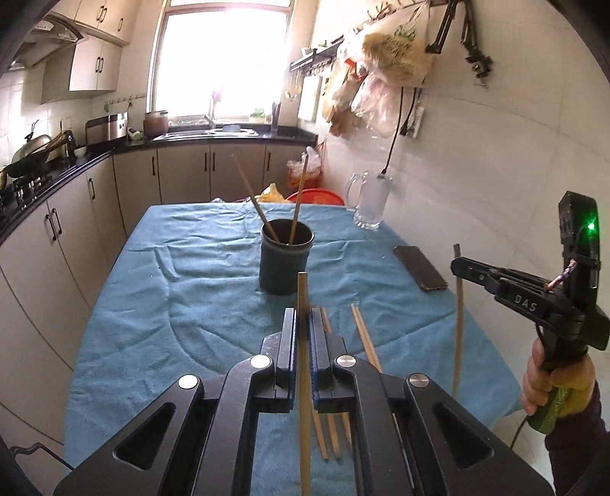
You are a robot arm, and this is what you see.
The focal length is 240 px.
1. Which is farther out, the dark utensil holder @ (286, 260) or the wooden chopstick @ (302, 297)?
The farther one is the dark utensil holder.
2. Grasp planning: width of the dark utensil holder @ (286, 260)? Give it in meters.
It's about 0.072 m across.
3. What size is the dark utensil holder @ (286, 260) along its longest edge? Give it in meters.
Roughly 0.125 m at its longest.
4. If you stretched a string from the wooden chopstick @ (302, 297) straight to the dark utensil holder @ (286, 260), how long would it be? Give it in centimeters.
20.9 cm
